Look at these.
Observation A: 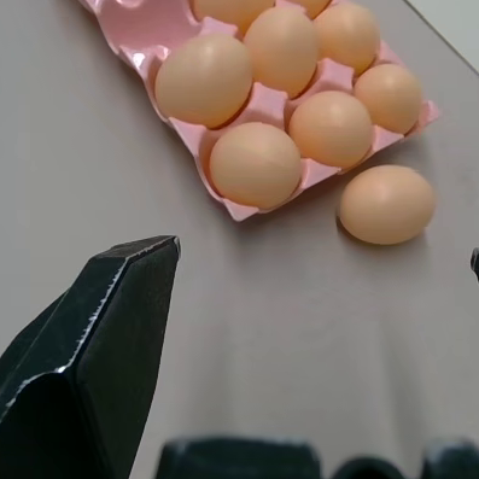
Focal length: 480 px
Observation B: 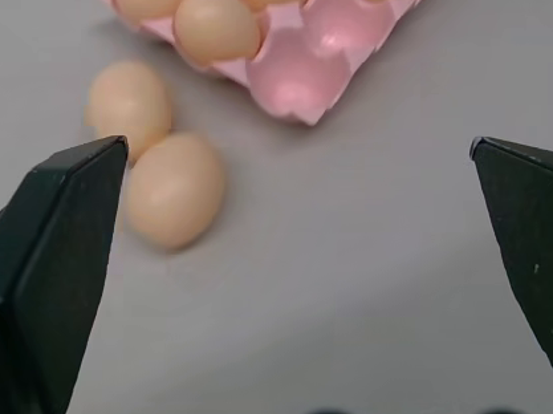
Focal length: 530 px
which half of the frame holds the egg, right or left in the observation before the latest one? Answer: Right
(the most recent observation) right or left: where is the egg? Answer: Left
